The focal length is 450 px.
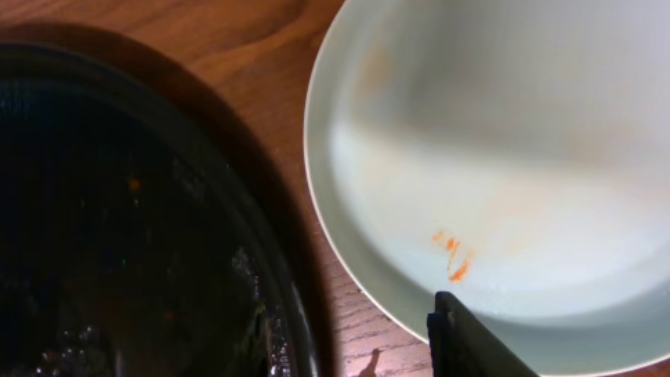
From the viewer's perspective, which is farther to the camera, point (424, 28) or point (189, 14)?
point (189, 14)

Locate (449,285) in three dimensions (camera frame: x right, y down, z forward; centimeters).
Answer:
(5.1, 4.2, 19.9)

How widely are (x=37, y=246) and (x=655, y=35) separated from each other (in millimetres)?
316

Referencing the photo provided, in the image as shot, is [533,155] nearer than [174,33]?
Yes

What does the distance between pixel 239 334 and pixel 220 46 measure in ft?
0.587

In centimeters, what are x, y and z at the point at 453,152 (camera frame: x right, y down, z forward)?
(5.3, -1.6, 19.9)

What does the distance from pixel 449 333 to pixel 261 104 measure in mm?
166

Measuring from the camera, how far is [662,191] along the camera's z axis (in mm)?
183

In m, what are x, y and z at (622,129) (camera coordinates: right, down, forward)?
(0.121, -0.025, 0.185)

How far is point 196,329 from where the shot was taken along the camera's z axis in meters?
0.227

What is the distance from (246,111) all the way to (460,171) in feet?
0.351

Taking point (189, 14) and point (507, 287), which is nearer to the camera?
point (507, 287)

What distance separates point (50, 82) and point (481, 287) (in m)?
0.237

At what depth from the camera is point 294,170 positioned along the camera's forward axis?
218mm

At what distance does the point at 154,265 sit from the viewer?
0.230m

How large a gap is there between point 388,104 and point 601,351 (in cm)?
13.2

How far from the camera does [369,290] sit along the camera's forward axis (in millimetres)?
185

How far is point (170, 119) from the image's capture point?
221 mm

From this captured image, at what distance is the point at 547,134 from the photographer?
19.1cm

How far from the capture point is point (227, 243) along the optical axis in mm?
222

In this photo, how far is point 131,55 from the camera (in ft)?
0.766
